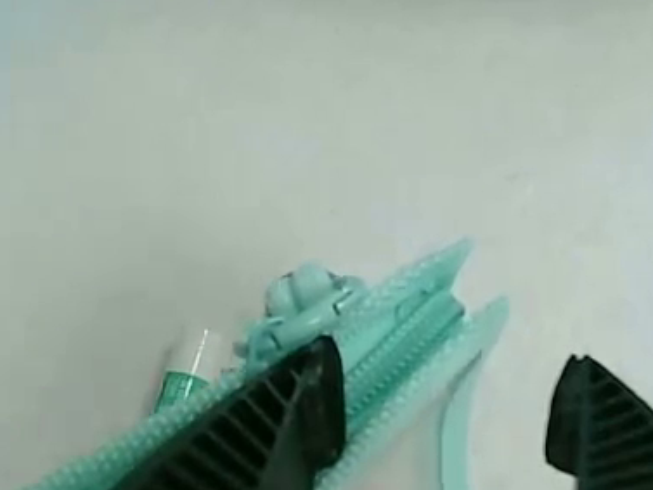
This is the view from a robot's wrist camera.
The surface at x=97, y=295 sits 303 mm from the camera.
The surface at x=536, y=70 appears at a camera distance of 305 mm.
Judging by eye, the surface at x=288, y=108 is 315 mm from the camera.
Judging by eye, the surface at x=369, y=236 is 295 mm from the camera.
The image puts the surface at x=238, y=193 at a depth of 308 mm.
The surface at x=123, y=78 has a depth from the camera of 327 mm.
